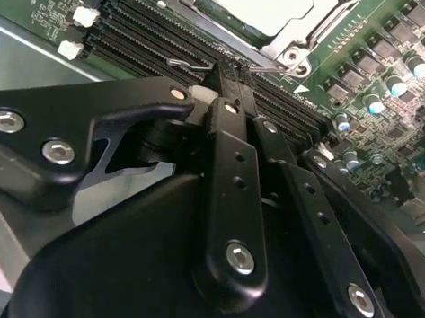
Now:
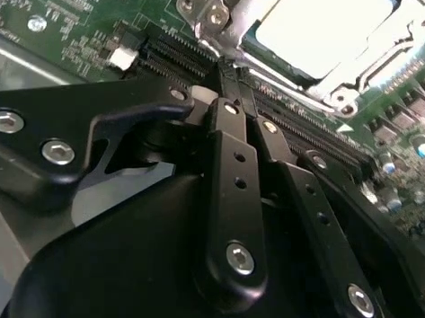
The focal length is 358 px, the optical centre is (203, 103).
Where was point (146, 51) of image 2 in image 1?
[107, 11]
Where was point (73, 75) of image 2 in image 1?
[42, 39]
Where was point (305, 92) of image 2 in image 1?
[259, 51]
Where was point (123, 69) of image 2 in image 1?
[85, 27]
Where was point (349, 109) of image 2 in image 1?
[303, 69]
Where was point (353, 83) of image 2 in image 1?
[304, 41]
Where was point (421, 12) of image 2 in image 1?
out of view
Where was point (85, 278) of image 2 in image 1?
on the gripper
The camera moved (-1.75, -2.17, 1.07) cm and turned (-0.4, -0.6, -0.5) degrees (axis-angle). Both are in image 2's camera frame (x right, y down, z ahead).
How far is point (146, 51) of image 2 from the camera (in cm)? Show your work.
Same point in image 1: (107, 11)
Lens distortion: small
Without the rotation = (107, 11) rotated by (0.4, 0.6, 0.5) degrees = (112, 8)
Parallax in y = 8 - 51 = -43 px
Pixels from centre = 8 - 103 = -95 px
Depth = (focal length × move down - pixels from centre × move ahead) / parallax = (358 × (-2.17) - (-95) × 1.07) / (-43) = (-776.86 - (-101.65)) / (-43) = -675.21 / (-43) = 15.7 cm
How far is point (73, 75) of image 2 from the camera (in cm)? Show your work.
Same point in image 1: (42, 39)
Lens distortion: small
Without the rotation = (42, 39) rotated by (0.4, 0.6, 0.5) degrees = (47, 35)
Parallax in y = 35 - 75 = -40 px
Pixels from centre = 35 - 103 = -68 px
Depth = (focal length × move down - pixels from centre × move ahead) / parallax = (358 × (-2.17) - (-68) × 1.07) / (-40) = (-776.86 - (-72.76)) / (-40) = -704.1 / (-40) = 17.6 cm
